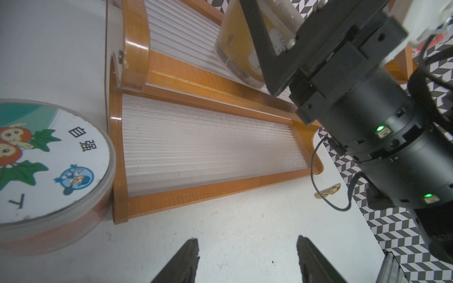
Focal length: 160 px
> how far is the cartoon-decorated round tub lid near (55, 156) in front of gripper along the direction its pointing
About 30 mm.
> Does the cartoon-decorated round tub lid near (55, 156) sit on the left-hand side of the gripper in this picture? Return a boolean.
True
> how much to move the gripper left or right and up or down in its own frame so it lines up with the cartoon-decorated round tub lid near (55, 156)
122 mm left, then 37 mm up.
